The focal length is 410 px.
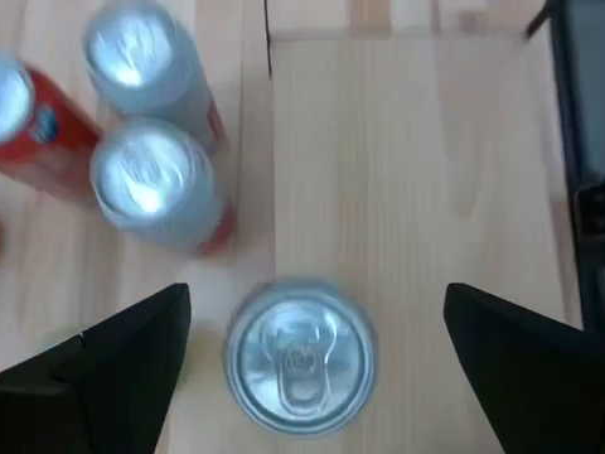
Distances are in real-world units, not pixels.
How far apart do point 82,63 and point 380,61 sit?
261 millimetres

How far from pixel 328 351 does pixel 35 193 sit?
296mm

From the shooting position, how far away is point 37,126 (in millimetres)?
220

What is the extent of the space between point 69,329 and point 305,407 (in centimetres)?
23.7

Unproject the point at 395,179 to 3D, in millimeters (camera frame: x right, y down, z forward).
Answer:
(66, -34, 299)

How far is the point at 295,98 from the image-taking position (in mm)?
309

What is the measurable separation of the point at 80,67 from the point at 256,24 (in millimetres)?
164

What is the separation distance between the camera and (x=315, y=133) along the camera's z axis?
0.304 meters

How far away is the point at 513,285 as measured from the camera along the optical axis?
11.28 inches

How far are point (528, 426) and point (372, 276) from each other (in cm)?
20.4

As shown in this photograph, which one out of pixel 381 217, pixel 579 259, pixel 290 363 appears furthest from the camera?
pixel 579 259

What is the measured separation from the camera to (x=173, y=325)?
0.090 m

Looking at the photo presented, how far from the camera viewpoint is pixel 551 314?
284 mm

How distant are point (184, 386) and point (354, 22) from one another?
13.65 inches

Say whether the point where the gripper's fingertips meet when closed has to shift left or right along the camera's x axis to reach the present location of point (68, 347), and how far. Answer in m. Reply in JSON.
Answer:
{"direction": "left", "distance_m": 0.045}

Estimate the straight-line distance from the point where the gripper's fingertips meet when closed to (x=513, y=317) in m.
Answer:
0.046

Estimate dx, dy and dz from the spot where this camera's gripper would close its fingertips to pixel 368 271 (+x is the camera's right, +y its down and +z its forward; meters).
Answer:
(0.041, 0.011, 0.173)

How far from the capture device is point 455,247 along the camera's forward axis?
290 mm

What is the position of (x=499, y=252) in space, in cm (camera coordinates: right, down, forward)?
(13.7, 1.8, 29.1)

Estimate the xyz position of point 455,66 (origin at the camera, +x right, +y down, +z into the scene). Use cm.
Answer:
(11.7, -12.4, 32.0)

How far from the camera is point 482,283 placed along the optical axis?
28.6cm

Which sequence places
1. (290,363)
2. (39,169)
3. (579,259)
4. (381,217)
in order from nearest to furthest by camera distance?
(290,363) < (39,169) < (381,217) < (579,259)

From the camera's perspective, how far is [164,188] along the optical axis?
21.3cm

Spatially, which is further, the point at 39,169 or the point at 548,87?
the point at 548,87

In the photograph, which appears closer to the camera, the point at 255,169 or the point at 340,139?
the point at 340,139

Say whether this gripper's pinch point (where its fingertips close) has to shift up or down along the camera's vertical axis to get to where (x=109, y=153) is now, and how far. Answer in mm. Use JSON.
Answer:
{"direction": "up", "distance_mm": 60}

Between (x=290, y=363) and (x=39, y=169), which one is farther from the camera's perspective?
(x=39, y=169)
